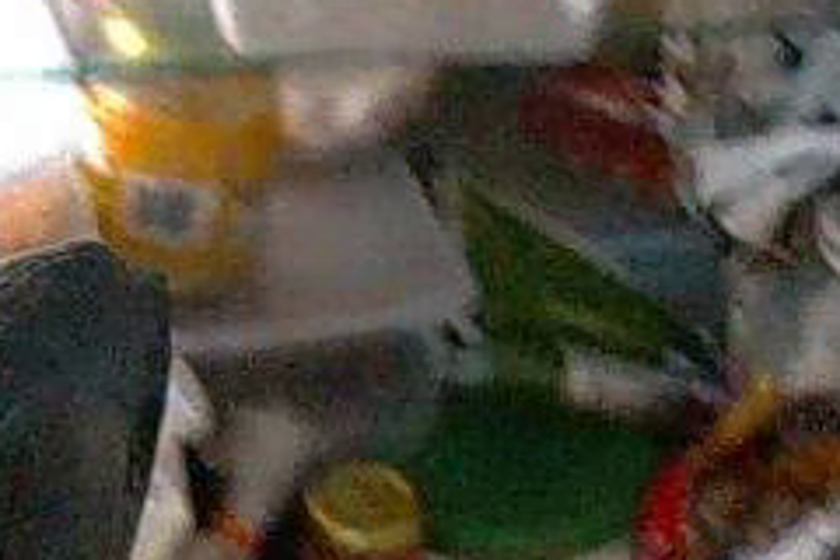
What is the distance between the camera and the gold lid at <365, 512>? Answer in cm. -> Approx. 44.4 centimeters
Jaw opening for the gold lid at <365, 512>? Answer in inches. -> Approx. 1.3 inches
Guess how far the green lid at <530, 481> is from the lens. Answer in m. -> Approx. 0.479 meters
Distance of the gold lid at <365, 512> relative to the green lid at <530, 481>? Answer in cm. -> Approx. 6.3 centimeters
